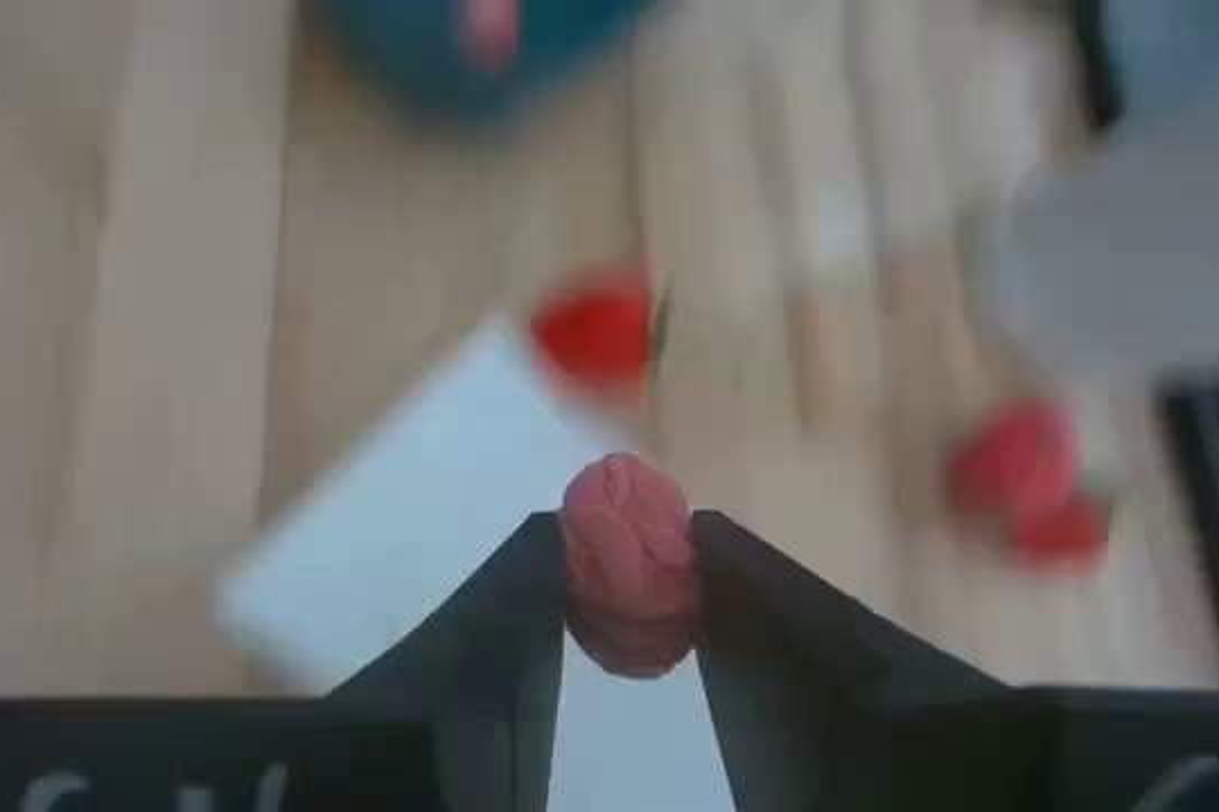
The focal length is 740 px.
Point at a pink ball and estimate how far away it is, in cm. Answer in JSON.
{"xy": [624, 558], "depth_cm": 9.5}
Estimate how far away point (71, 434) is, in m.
0.19
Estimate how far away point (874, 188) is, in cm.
37.9
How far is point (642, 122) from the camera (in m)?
0.31
